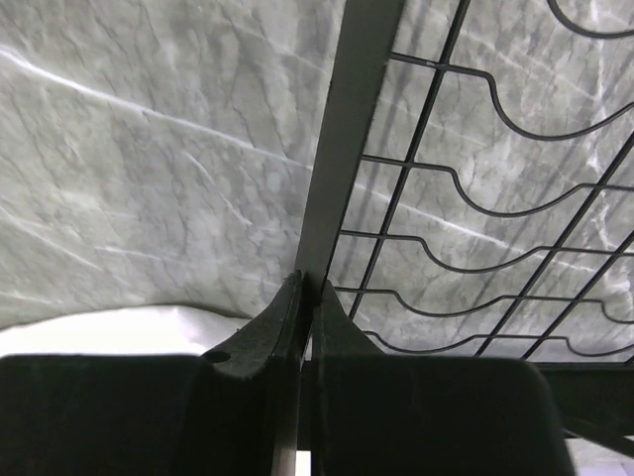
Guess how far the point at (329, 55) is from the lens. I need it in cm.
Answer:
14.1 centimeters
Give me the range from the camera to the point at (567, 29). I need it in cm.
Answer:
14.4 centimeters
Where along the depth axis is the point at (193, 54), counting from the camera (cm)?
Answer:
13.5 centimeters
Which object has the greater depth, the point at (52, 53) or the point at (70, 209)?
Answer:
The point at (70, 209)
Along the viewing direction, how far away is the point at (350, 302) (cm)?
Answer:
23.3 centimeters
I'm checking: the point at (511, 332) further than 10 centimeters from the camera? (yes/no)
Answer:
Yes
How far apart, point to point, are the point at (70, 209) and the point at (52, 53) (cm)?
Answer:
6.7 centimeters
